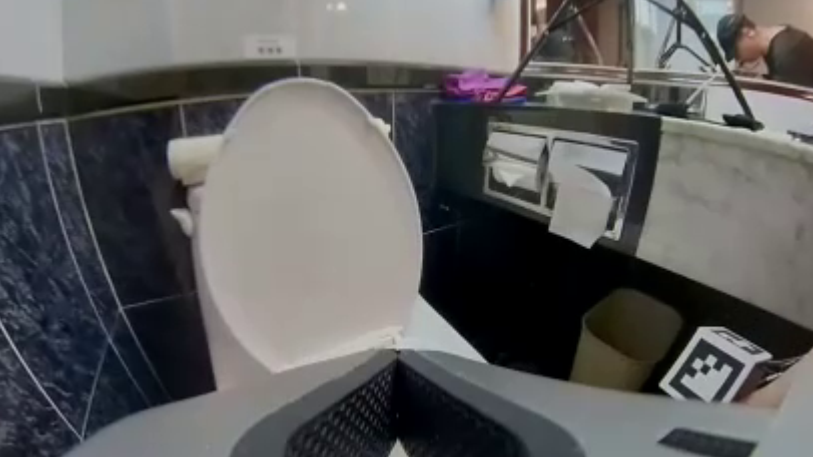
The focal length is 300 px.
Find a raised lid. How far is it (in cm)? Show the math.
Location: (309, 221)
Endpoints: (202, 246), (413, 191)
Size in the image = √((413 − 202)² + (246 − 191)²) = 218 px
True size ≈ 34.2 cm
Distance = focal length × true size / size in the image = 300 × 34.2 / 218 = 47.1 cm
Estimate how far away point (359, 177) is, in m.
0.488
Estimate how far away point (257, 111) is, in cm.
40.3
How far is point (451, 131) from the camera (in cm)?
74.7
